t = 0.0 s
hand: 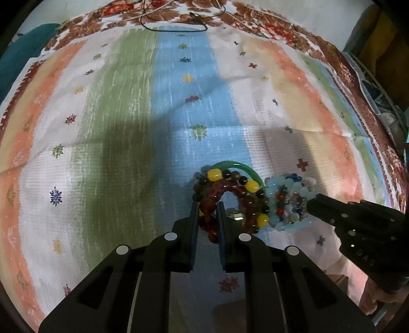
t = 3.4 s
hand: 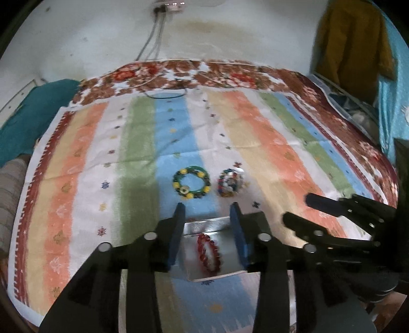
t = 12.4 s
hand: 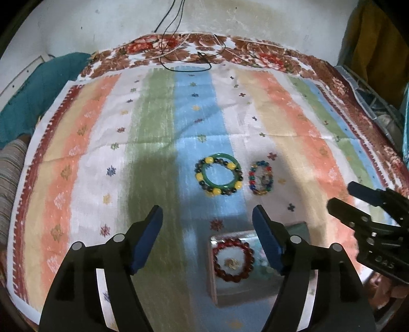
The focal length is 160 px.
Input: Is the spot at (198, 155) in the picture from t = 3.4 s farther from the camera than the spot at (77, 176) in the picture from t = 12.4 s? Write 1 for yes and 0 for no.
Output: 1
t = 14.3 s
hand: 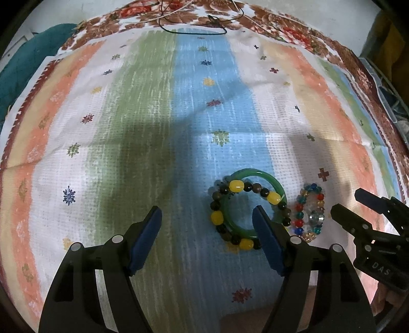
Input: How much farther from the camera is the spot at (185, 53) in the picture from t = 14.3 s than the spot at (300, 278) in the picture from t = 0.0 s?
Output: 0.205 metres.
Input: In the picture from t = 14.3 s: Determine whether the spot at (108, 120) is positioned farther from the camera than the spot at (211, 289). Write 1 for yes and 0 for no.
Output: 1
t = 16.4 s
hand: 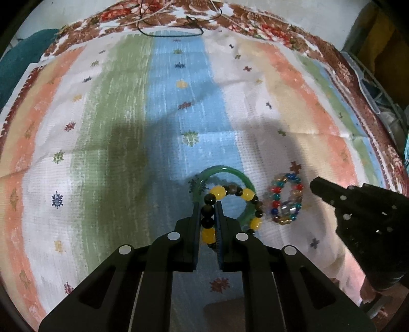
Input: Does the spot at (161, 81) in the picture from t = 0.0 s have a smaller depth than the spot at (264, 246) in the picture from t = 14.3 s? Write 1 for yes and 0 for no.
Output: 0
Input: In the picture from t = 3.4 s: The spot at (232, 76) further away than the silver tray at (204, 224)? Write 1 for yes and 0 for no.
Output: 1
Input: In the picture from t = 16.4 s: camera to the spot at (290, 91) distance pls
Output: ~0.289 metres.
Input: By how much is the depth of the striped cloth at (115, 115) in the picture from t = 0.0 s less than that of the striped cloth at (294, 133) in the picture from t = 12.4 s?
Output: 0.193 metres.
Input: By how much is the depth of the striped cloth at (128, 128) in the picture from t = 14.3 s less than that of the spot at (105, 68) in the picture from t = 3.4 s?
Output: 0.490 metres.
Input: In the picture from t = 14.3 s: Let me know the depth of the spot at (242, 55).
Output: ~0.269 metres.
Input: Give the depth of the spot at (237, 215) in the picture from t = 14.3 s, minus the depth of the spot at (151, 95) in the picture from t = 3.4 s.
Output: -0.449 metres.
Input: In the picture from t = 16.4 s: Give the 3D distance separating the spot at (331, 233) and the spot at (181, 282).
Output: ~0.230 metres.
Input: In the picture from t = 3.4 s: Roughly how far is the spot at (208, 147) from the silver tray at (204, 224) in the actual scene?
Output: ~0.231 metres.
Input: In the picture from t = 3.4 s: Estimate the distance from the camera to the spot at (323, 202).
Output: ~0.141 metres.
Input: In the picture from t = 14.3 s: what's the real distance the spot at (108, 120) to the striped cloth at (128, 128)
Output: ~0.039 metres.
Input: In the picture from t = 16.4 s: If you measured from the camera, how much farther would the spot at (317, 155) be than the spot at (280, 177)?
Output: ~0.031 metres.
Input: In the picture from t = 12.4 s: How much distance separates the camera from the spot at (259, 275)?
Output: ~0.192 metres.
